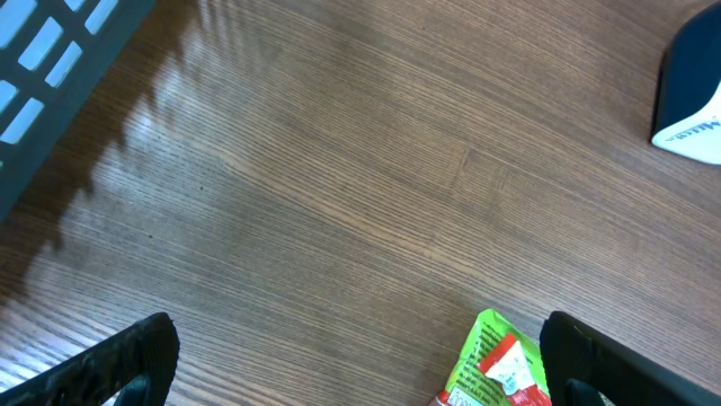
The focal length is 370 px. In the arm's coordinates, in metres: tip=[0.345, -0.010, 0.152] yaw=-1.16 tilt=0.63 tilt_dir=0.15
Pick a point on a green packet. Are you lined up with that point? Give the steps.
Green packet: at (474, 389)
Going straight down, the gripper lands at: (318, 286)
Gap right in the image ≈ 0.106 m
Gap up in the image ≈ -0.068 m
Image right, in the arm's axes = (cos(yaw), sin(yaw)) = (cos(-1.16), sin(-1.16)) = (0.399, -0.917)
Image up, in the arm's axes = (-sin(yaw), cos(yaw)) = (0.917, 0.399)
Move = gap right × image right + gap up × image up = 0.106 × (0.399, -0.917) + (-0.068) × (0.917, 0.399) = (-0.020, -0.124) m
Goal = tip + move = (0.345, -0.010) + (-0.020, -0.124) = (0.325, -0.134) m
Length of the move = √((-0.020)² + (-0.124)²) = 0.126 m
Lined up (within 0.02 m)? 0.126 ≥ 0.02, so no
